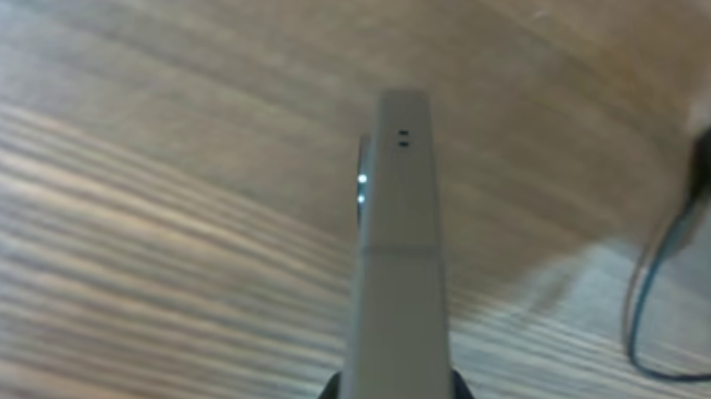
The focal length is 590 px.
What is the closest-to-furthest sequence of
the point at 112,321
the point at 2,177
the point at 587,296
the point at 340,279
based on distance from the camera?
the point at 2,177 → the point at 112,321 → the point at 340,279 → the point at 587,296

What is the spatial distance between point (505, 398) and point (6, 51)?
28.0 centimetres

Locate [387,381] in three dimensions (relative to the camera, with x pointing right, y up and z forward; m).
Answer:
(0.004, -0.022, 0.070)

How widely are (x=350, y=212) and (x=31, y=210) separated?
0.123 meters

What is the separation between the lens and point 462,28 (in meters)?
0.261

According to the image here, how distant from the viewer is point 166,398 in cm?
25.6

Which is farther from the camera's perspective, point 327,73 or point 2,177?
point 327,73

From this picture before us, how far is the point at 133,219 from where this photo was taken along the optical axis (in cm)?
23.5

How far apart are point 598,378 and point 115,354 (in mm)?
262

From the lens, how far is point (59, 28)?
8.34 inches

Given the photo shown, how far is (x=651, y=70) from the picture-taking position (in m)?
0.301

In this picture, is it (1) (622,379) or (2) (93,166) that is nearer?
(2) (93,166)

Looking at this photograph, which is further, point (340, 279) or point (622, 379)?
point (622, 379)

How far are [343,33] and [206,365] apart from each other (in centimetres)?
15.2

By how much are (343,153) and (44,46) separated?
0.385ft

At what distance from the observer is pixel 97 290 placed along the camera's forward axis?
237 mm

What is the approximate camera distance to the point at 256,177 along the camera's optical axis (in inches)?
9.72

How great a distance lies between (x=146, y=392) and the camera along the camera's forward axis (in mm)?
253

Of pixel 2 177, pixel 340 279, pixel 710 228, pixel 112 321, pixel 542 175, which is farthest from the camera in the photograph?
pixel 710 228

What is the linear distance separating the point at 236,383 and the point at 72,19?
161 mm

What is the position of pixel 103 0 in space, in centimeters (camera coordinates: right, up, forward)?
(-8.9, 7.0, 21.4)

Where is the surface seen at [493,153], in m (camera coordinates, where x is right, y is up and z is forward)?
(0.066, 0.022, 0.281)

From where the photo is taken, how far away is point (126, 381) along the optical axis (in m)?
0.249
